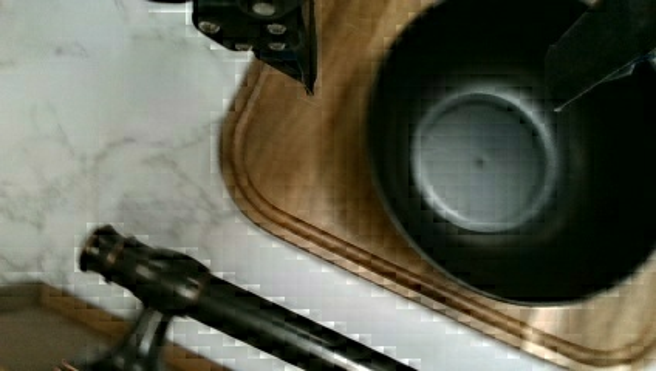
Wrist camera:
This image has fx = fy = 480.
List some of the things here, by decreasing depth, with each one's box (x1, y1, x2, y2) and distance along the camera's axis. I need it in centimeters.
- black bowl: [368, 0, 656, 305]; 30.4 cm
- wooden cutting board: [220, 0, 656, 369]; 30.0 cm
- black faucet: [59, 226, 413, 371]; 21.4 cm

